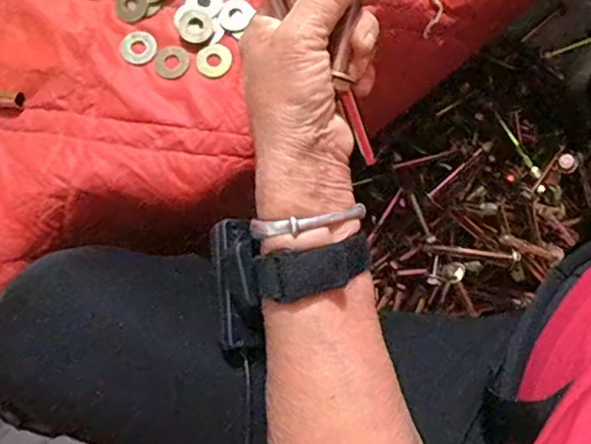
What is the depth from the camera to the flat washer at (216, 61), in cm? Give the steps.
Edge pixels: (195, 61), (233, 61)
Actual span parallel to the image plane ≈ 2.7 cm
Span in pixels = 233 − 195 = 38 px
Focal length ≈ 540 px
Distance from the camera = focal length × actual span / span in pixels = 540 × 2.7 / 38 = 38.4 cm
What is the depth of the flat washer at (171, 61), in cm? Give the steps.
Edge pixels: (153, 62), (190, 62)
Actual span parallel to the image plane ≈ 2.6 cm
Span in pixels = 190 − 153 = 37 px
Distance from the camera = focal length × actual span / span in pixels = 540 × 2.6 / 37 = 37.9 cm
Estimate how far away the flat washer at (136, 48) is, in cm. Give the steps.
Edge pixels: (119, 48), (158, 48)
Actual span parallel to the image plane ≈ 2.7 cm
Span in pixels = 158 − 119 = 39 px
Distance from the camera = focal length × actual span / span in pixels = 540 × 2.7 / 39 = 37.4 cm
